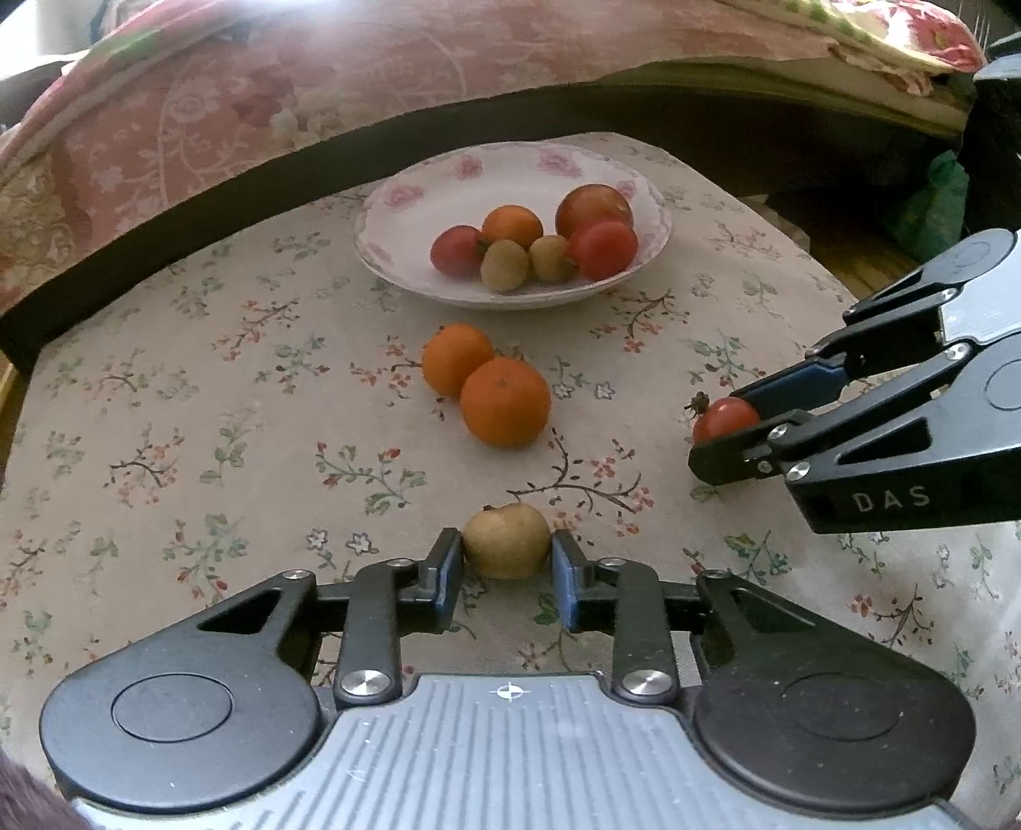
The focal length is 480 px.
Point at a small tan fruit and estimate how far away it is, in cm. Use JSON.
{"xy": [506, 540], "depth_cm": 14.3}
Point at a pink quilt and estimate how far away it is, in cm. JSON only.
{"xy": [256, 83], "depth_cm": 24.3}
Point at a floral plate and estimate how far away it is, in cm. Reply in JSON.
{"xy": [396, 211], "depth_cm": 27.7}
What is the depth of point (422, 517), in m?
0.182
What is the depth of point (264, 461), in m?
0.198
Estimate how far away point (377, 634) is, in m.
0.075
